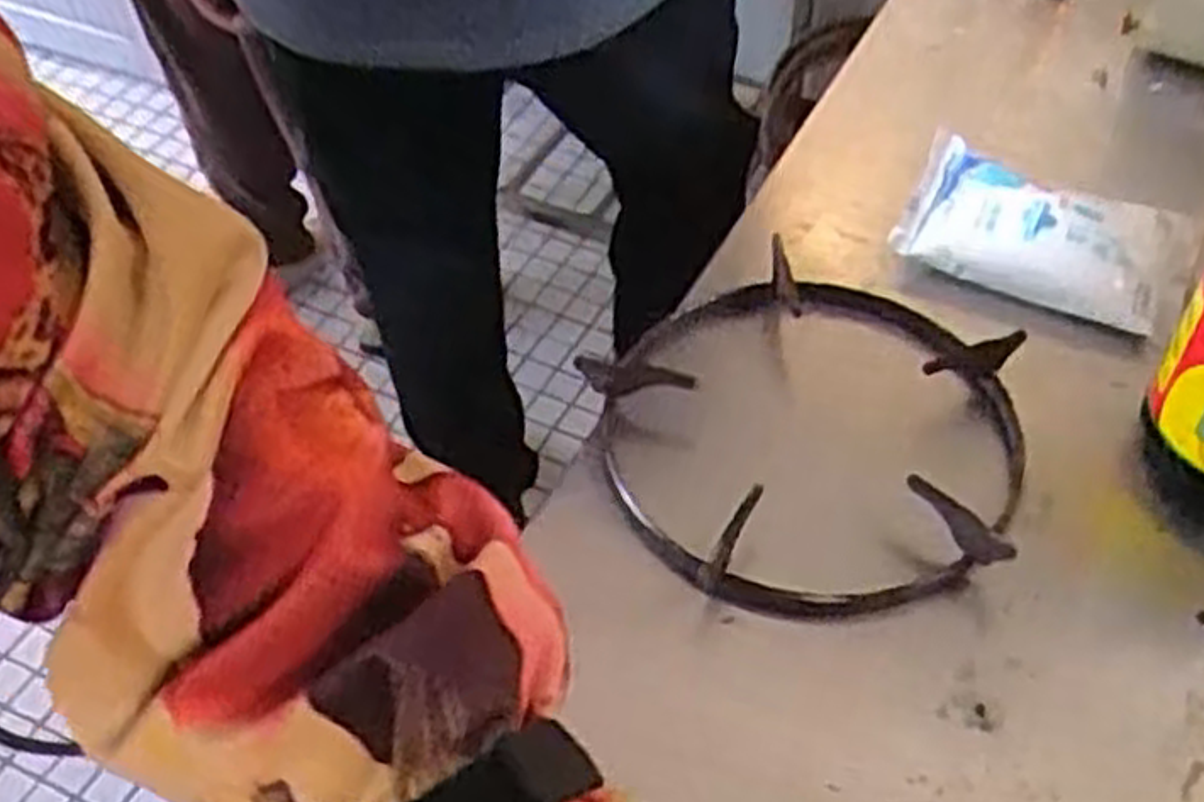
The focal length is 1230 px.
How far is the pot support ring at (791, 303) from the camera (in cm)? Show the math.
Edge pixels: (593, 432), (1023, 432)
Physical span ≈ 23.1 cm
Apparent span = 1023 - 593 = 430 px
Depth = focal length * physical span / apparent span = 1230 * 23.1 / 430 = 66.1 cm
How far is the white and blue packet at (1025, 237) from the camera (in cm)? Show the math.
Edge pixels: (914, 190), (1173, 283)
Physical span ≈ 16.9 cm
Apparent span = sqrt((1173 - 914)^2 + (283 - 190)^2) = 275 px
Depth = focal length * physical span / apparent span = 1230 * 16.9 / 275 = 75.6 cm
